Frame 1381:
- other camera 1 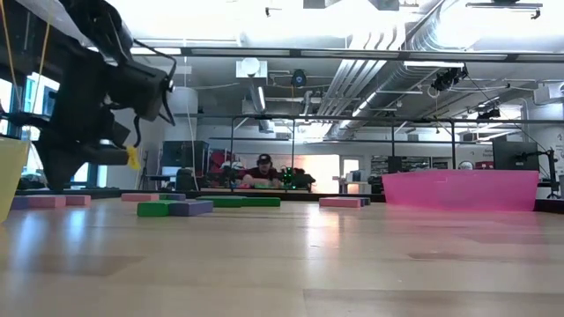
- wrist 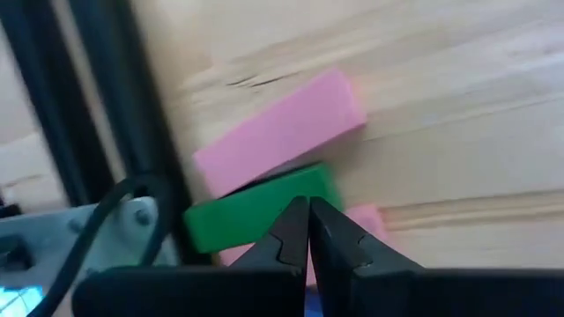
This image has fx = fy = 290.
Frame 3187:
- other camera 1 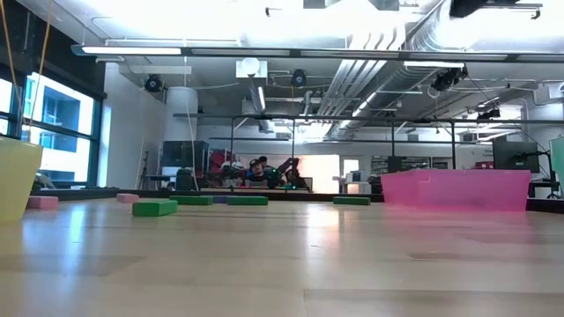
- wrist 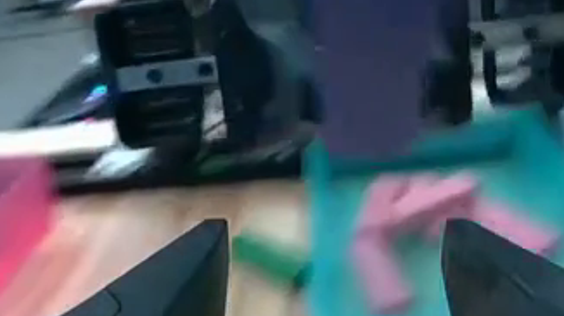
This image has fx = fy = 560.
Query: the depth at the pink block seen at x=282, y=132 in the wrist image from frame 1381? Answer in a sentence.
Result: The camera sees the pink block seen at x=282, y=132 in the wrist image from frame 1381 at a depth of 0.122m.
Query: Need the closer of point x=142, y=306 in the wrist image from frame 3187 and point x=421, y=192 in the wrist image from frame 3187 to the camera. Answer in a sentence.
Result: Weighing point x=142, y=306 in the wrist image from frame 3187 against point x=421, y=192 in the wrist image from frame 3187 for camera distance, the nearer is point x=142, y=306 in the wrist image from frame 3187.
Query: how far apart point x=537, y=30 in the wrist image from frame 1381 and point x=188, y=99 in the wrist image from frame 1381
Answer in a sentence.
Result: Point x=188, y=99 in the wrist image from frame 1381 lies at a distance from point x=537, y=30 in the wrist image from frame 1381 of about 0.145m.
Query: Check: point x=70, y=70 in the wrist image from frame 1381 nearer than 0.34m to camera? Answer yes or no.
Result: yes
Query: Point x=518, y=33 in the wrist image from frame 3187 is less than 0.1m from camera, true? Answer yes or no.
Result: no
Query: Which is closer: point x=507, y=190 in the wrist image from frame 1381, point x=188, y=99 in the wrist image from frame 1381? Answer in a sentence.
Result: Of point x=507, y=190 in the wrist image from frame 1381 and point x=188, y=99 in the wrist image from frame 1381, the camera is closer to point x=507, y=190 in the wrist image from frame 1381.
